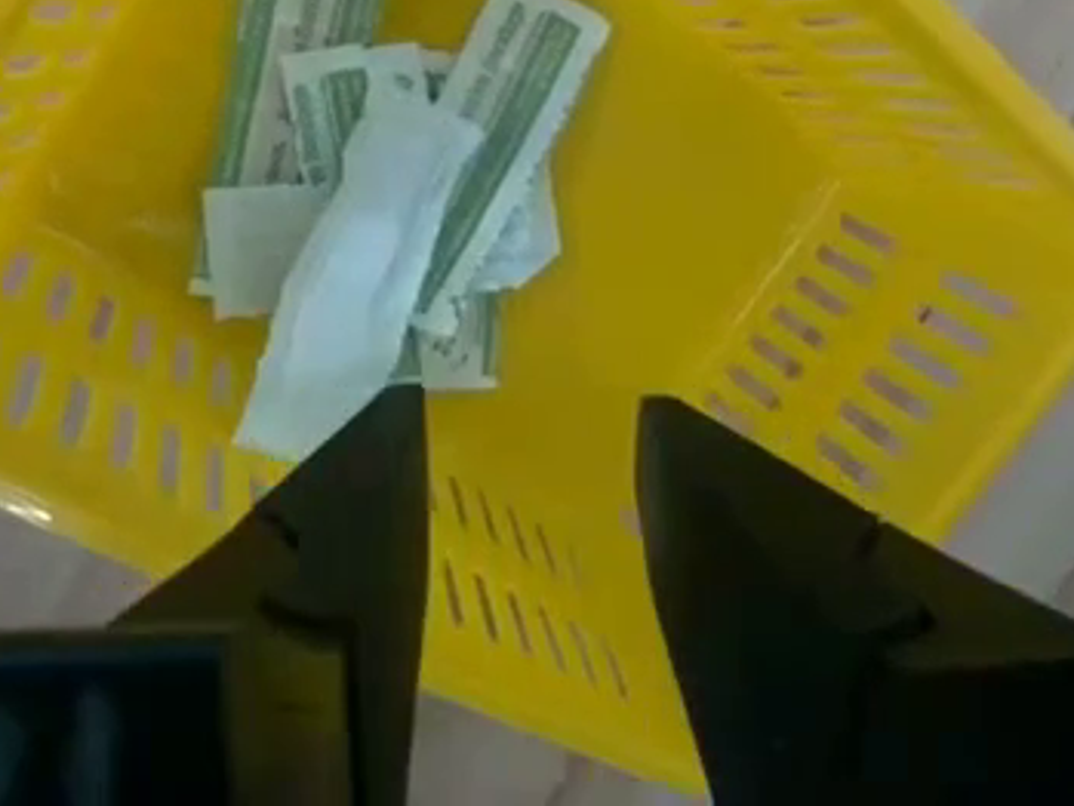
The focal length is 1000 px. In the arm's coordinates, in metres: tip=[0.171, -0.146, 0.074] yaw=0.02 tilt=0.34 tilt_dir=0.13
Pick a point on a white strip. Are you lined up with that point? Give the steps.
White strip: at (358, 269)
Where the gripper would land: (406, 282)
Gap right in the picture ≈ -0.008 m
Gap up in the picture ≈ 0.002 m
Picture right, in the arm's axes = (cos(yaw), sin(yaw)) = (cos(0.02), sin(0.02)) = (1.000, 0.020)
Picture up, in the arm's axes = (-sin(yaw), cos(yaw)) = (-0.020, 1.000)
Move = gap right × picture right + gap up × picture up = -0.008 × (1.000, 0.020) + 0.002 × (-0.020, 1.000) = (-0.008, 0.002) m
New position = tip + move = (0.171, -0.146) + (-0.008, 0.002) = (0.163, -0.144) m
Distance to move = √((-0.008)² + 0.002²) = 0.008 m
Lined up (within 0.02 m)? 0.008 < 0.02, so yes
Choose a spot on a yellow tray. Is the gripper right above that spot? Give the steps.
Yellow tray: at (909, 161)
Where the gripper would land: (406, 282)
Gap right in the picture ≈ 0.082 m
Gap up in the picture ≈ 0.016 m
Picture right, in the arm's axes = (cos(yaw), sin(yaw)) = (cos(0.02), sin(0.02)) = (1.000, 0.020)
Picture up, in the arm's axes = (-sin(yaw), cos(yaw)) = (-0.020, 1.000)
Move = gap right × picture right + gap up × picture up = 0.082 × (1.000, 0.020) + 0.016 × (-0.020, 1.000) = (0.082, 0.018) m
New position = tip + move = (0.171, -0.146) + (0.082, 0.018) = (0.253, -0.128) m
Distance to move = √(0.082² + 0.018²) = 0.084 m
Lined up (within 0.02 m)? 0.084 ≥ 0.02, so no
